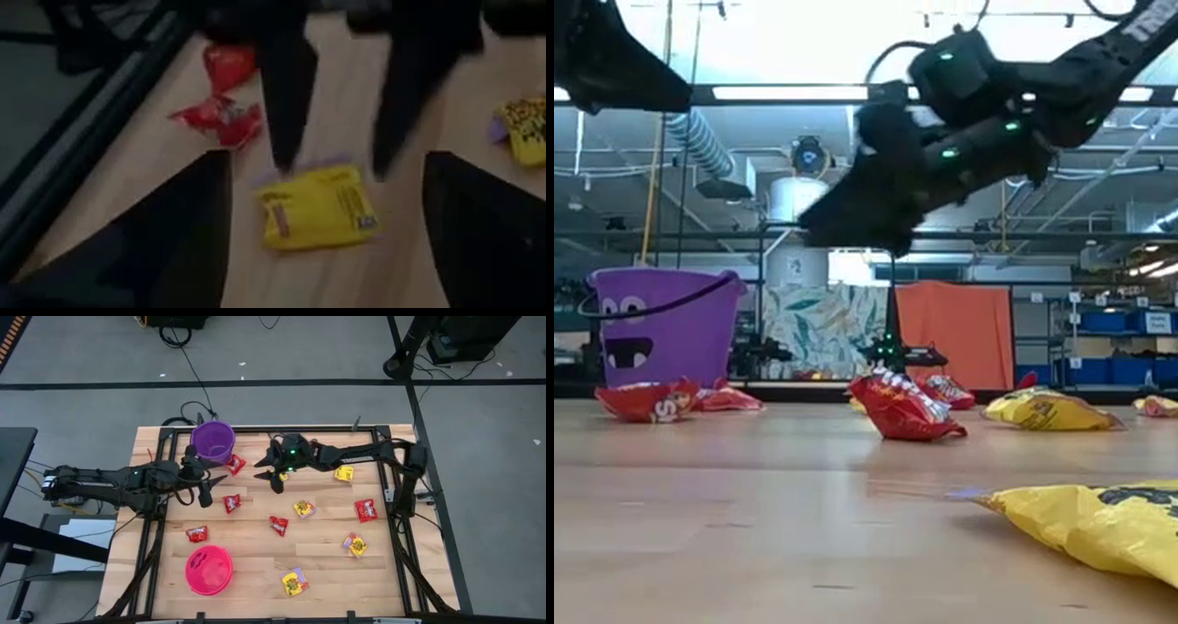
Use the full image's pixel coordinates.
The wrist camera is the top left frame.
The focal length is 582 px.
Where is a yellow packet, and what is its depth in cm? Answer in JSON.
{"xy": [315, 207], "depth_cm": 40.5}
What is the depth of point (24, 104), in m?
2.005
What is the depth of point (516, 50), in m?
0.504
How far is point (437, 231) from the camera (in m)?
0.098
